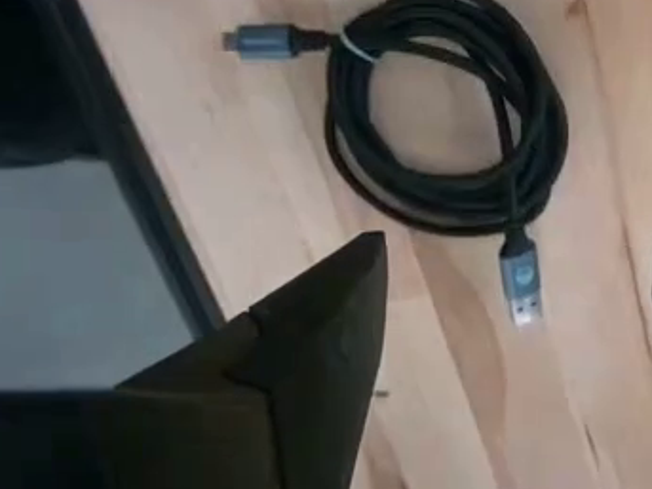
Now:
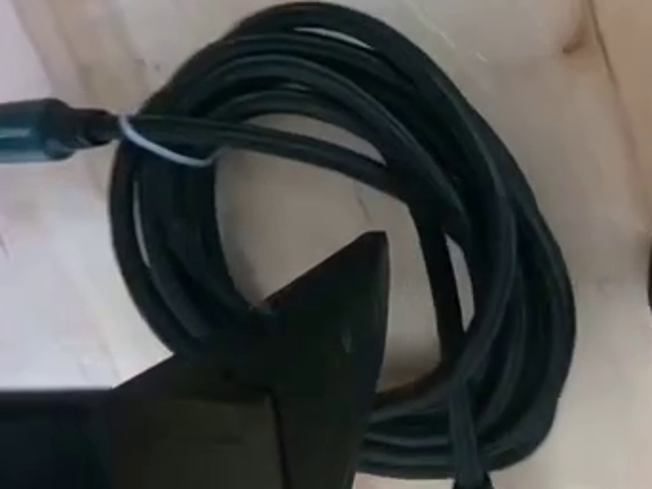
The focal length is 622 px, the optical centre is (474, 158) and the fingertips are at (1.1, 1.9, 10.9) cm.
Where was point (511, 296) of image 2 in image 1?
[539, 130]
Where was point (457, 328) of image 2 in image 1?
[510, 147]
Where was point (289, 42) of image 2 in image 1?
[440, 1]
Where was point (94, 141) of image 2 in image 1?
[314, 47]
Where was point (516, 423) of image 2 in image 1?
[533, 193]
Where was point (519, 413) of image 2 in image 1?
[535, 188]
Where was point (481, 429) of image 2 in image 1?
[520, 202]
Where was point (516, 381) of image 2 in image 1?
[539, 177]
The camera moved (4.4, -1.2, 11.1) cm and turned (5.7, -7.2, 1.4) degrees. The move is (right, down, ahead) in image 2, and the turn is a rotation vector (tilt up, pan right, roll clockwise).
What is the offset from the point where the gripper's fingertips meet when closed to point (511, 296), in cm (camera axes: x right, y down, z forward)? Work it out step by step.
Match in image 1: (539, 130)
Lens distortion: small
Corrected for the turn = (539, 130) rotated by (-5.7, 7.2, -1.4) degrees = (620, 189)
Parallax in x = 620 - 511 = 109 px
Pixels from centre = 620 - 474 = 146 px
Depth = (focal length * move right - pixels from centre * move ahead) / parallax = (622 * 4.4 - 146 * 11.1) / 109 = (2736.8 - 1620.6) / 109 = 1116.2 / 109 = 10.2 cm
Right of the camera = (x - centre x) * depth / focal length = (511 - 474) * 10.2 / 622 = 0.6 cm
Down from the camera = (y - centre y) * depth / focal length = (296 - 158) * 10.2 / 622 = 2.3 cm
Offset = (right, down, depth) - fingertips = (0.6, 2.3, 10.2) - (1.1, 1.9, 10.9) = (-0.5, 0.4, -0.7) cm
Between the fingers? yes
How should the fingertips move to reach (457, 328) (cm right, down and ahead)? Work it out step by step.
Match in image 1: (510, 147)
Lens distortion: small
Corrected for the turn = (510, 147) rotated by (-5.7, 7.2, -1.4) degrees = (590, 208)
Parallax in x = 590 - 457 = 133 px
Pixels from centre = 590 - 474 = 116 px
Depth = (focal length * move right - pixels from centre * move ahead) / parallax = (622 * 4.4 - 116 * 11.1) / 133 = (2736.8 - 1287.6) / 133 = 1449.2 / 133 = 10.9 cm
Right of the camera = (x - centre x) * depth / focal length = (457 - 474) * 10.9 / 622 = -0.3 cm
Down from the camera = (y - centre y) * depth / focal length = (328 - 158) * 10.9 / 622 = 3.0 cm
Offset = (right, down, depth) - fingertips = (-0.3, 3.0, 10.9) - (1.1, 1.9, 10.9) = (-1.4, 1.1, 0.0) cm
Between the fingers? maybe
